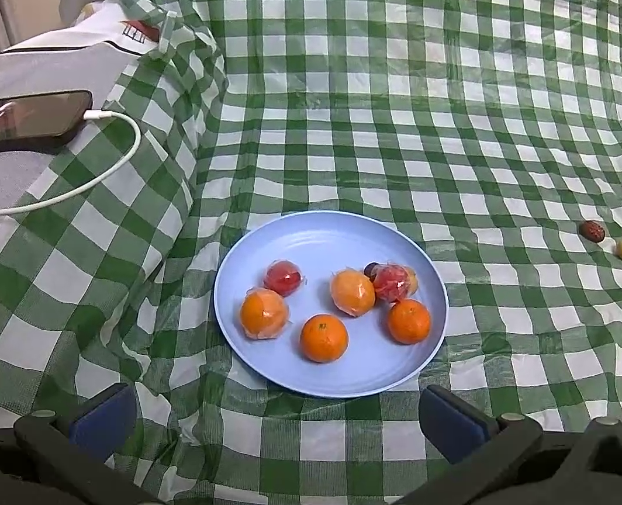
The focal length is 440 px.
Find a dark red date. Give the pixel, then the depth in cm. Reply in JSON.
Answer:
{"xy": [592, 230], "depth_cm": 46.1}

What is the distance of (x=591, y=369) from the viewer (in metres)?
0.333

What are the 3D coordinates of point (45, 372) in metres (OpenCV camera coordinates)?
(-0.136, 0.060, 0.188)

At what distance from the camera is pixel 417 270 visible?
396 mm

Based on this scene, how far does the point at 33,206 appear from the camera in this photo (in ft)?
0.741

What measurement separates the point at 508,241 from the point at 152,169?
376mm

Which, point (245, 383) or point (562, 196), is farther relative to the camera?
point (562, 196)

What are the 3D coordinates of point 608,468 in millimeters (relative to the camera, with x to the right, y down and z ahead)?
(67, 46, 71)

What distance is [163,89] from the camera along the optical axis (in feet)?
1.372

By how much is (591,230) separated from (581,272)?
7.5 centimetres

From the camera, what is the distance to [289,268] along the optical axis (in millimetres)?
374

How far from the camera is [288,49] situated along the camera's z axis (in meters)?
0.597

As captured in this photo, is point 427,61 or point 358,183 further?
point 427,61

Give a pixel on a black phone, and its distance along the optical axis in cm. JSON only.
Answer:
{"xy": [7, 124], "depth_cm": 27.8}

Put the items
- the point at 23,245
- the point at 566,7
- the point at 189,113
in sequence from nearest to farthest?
the point at 23,245 → the point at 189,113 → the point at 566,7

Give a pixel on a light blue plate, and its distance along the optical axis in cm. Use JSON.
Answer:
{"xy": [270, 249], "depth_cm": 40.9}

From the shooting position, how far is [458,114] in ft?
2.011

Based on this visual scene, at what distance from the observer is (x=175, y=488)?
0.770 ft

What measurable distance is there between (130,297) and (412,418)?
0.228m

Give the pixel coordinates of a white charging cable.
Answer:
(83, 188)

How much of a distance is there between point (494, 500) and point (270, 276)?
321 millimetres
